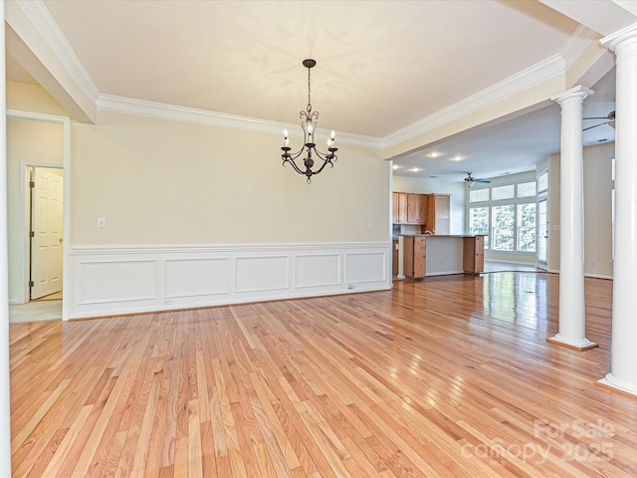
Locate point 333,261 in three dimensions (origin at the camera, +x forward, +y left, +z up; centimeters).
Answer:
(532, -26, -38)

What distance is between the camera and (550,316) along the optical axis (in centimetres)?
397

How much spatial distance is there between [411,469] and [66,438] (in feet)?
5.72

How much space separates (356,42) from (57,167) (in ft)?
14.4

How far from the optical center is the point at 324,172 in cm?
521

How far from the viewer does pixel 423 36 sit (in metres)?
2.66

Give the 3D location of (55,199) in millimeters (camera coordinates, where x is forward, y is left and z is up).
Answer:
(5270, 4439, 663)

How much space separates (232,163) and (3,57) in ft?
11.0

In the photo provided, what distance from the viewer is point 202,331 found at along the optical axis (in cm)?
339

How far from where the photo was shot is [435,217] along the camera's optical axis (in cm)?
1026

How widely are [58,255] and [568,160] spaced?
24.1 ft

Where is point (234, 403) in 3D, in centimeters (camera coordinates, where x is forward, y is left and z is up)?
(196, 53, -103)

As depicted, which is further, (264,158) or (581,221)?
(264,158)

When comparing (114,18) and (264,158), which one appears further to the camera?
(264,158)

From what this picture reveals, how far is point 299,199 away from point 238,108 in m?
1.60

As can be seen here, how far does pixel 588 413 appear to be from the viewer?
1.85m

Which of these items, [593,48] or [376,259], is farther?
[376,259]

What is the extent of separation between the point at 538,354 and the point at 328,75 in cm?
334

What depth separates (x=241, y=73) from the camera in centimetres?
326

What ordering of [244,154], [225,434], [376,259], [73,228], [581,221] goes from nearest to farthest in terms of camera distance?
[225,434], [581,221], [73,228], [244,154], [376,259]

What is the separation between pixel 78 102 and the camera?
3.21m

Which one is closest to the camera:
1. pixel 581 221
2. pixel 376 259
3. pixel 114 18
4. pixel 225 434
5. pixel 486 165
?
pixel 225 434

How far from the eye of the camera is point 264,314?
4094mm
